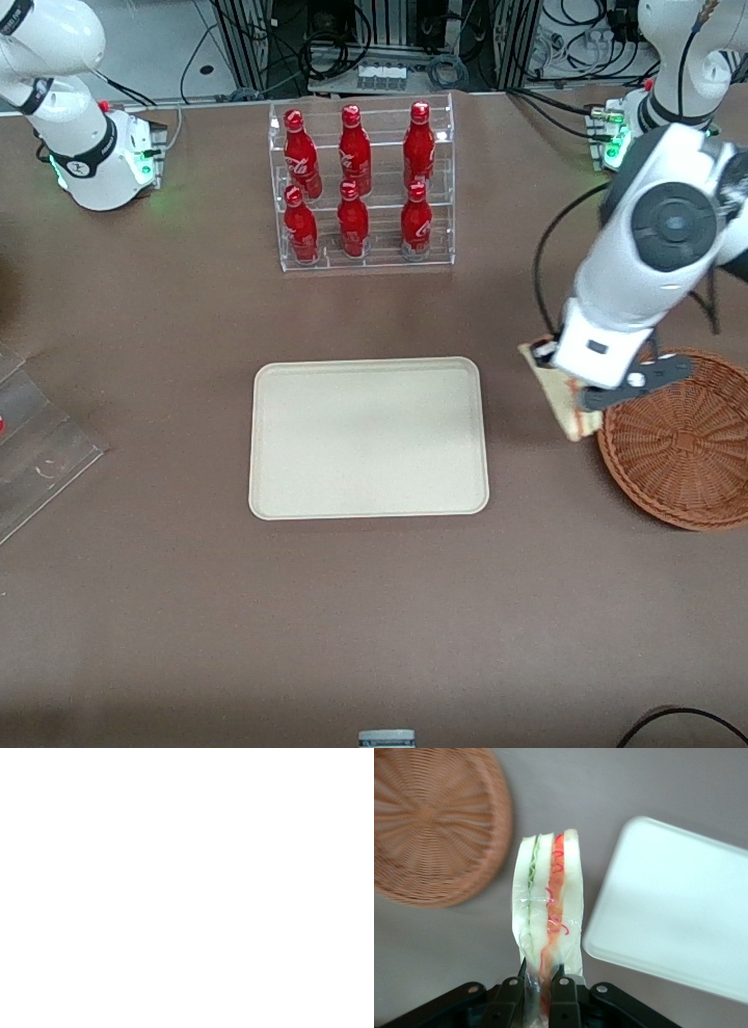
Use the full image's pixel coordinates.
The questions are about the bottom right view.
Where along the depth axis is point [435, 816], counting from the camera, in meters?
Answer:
The camera is 0.369 meters from point [435, 816].
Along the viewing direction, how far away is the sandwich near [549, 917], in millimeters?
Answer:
Approximately 142 millimeters.
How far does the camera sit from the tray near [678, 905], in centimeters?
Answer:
The camera is 40.6 centimeters from the tray near [678, 905].
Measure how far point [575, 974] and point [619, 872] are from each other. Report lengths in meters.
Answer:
About 0.285 meters.
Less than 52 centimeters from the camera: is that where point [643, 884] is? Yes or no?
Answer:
Yes.
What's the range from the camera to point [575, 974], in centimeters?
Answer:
It's 13.7 centimeters away.
